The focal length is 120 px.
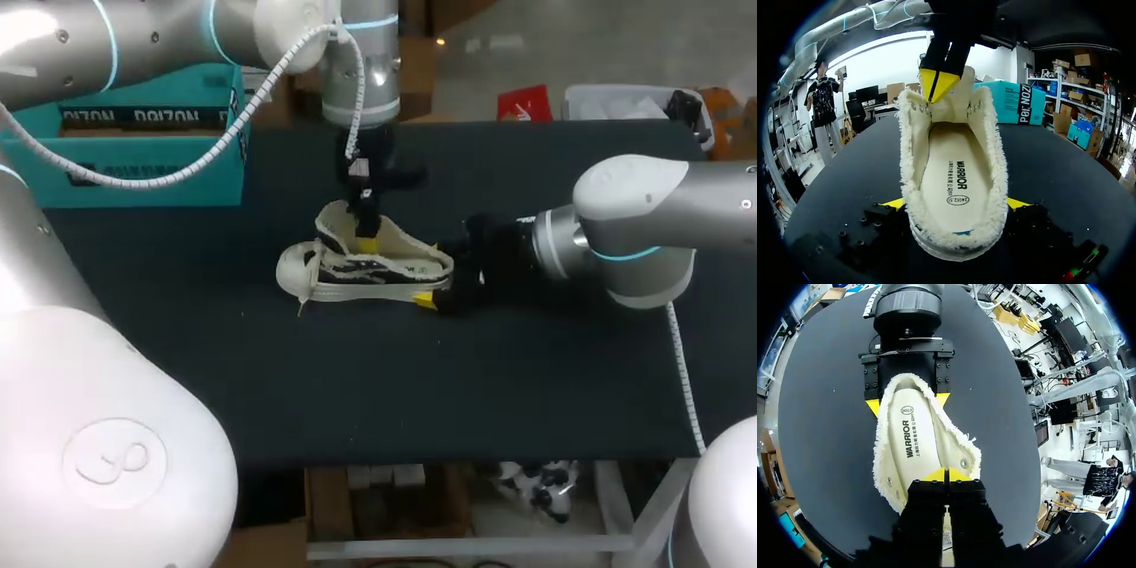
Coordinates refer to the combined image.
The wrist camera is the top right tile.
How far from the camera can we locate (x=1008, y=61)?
98.48 inches

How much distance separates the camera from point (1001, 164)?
0.086m

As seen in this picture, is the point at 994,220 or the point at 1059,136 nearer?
the point at 994,220

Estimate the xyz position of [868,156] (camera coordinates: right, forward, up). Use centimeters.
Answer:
(-16.6, 19.9, -1.1)

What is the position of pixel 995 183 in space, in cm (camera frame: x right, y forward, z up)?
(2.8, 8.0, -2.2)

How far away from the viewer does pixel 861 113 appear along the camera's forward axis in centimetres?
181.8

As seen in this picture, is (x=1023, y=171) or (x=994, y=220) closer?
(x=994, y=220)

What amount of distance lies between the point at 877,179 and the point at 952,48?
18.7cm

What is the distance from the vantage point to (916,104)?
12.7 centimetres

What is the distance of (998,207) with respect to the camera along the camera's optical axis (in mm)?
72

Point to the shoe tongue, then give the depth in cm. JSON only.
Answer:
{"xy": [961, 86], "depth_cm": 14.8}

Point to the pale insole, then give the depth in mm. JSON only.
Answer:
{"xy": [954, 177], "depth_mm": 120}

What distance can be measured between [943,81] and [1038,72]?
11.920ft

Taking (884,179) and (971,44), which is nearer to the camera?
(971,44)

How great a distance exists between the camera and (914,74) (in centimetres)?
260.5

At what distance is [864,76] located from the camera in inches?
91.33

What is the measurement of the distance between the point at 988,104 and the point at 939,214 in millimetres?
104

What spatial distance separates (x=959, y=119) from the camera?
182 millimetres

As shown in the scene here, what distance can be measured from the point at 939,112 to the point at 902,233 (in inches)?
6.08
